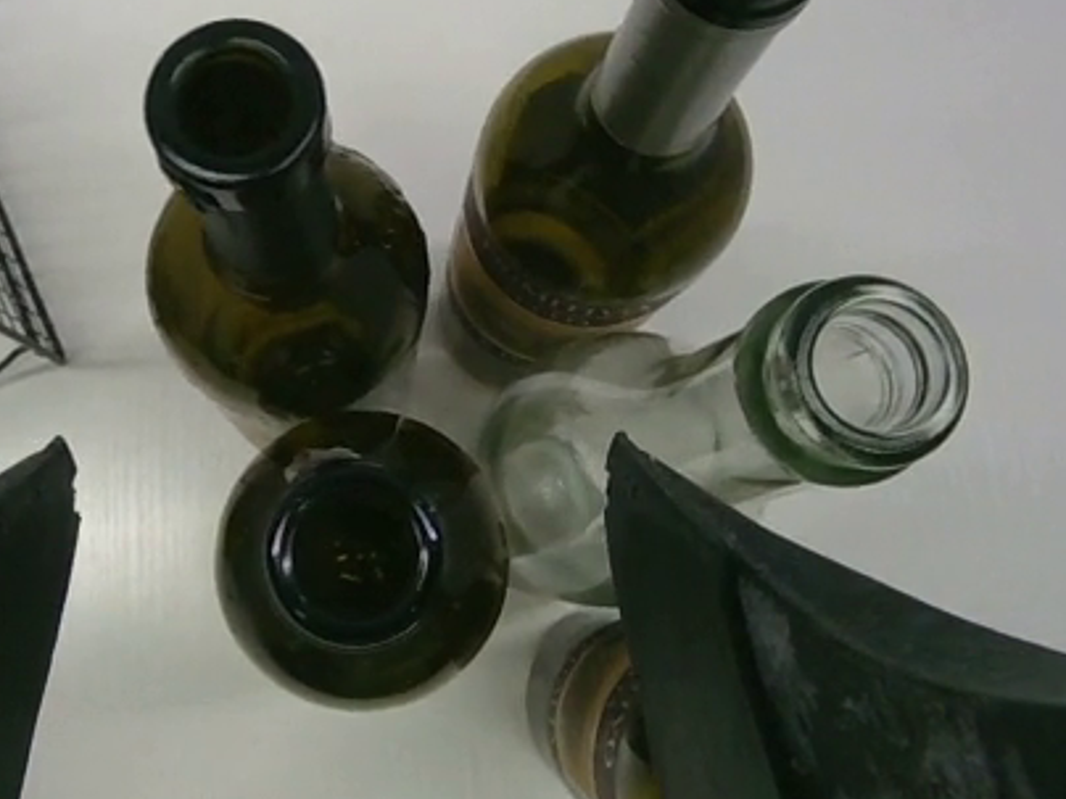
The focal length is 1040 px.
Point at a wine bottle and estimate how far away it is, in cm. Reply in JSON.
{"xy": [288, 251], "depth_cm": 20.5}
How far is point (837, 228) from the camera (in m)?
0.47
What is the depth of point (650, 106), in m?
0.22
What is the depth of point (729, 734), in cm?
10.0
